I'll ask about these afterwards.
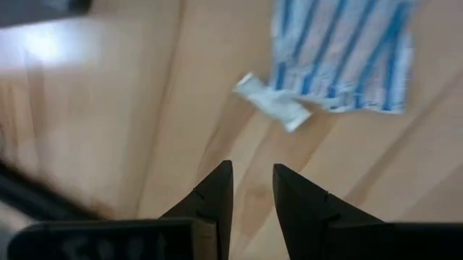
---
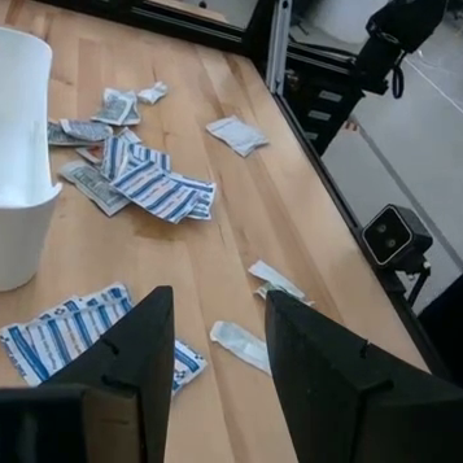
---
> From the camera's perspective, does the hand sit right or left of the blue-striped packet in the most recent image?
right
